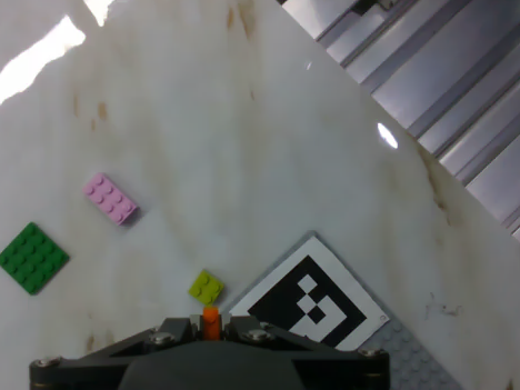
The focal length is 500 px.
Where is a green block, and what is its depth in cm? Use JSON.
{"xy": [31, 258], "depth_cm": 30.7}
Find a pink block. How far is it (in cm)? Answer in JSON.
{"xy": [100, 190], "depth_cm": 30.2}
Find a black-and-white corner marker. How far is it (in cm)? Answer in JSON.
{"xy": [310, 299], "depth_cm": 30.1}
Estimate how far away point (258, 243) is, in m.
0.306
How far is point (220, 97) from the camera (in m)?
0.311
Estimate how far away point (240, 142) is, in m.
0.309
